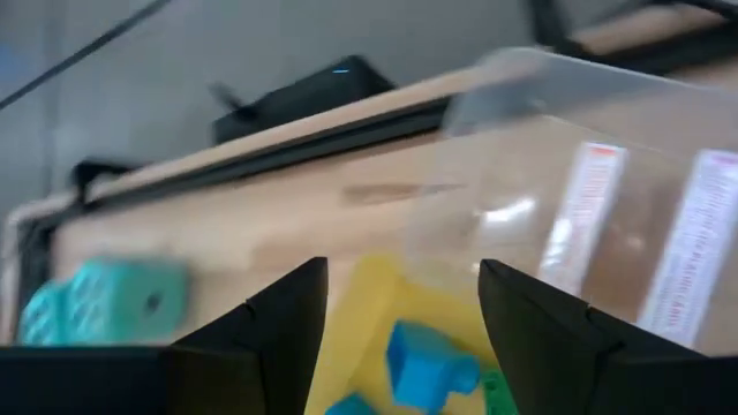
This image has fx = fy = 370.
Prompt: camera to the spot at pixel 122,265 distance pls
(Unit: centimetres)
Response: Approximately 36.8 cm.

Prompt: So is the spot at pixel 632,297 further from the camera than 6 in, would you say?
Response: Yes.

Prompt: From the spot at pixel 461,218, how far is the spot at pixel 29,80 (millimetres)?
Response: I get 3831 mm.

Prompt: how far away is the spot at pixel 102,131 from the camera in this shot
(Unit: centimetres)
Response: 224.9 cm from the camera.

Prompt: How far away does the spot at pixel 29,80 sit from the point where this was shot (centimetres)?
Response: Roughly 283.5 cm.

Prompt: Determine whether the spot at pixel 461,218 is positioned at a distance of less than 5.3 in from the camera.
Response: No.

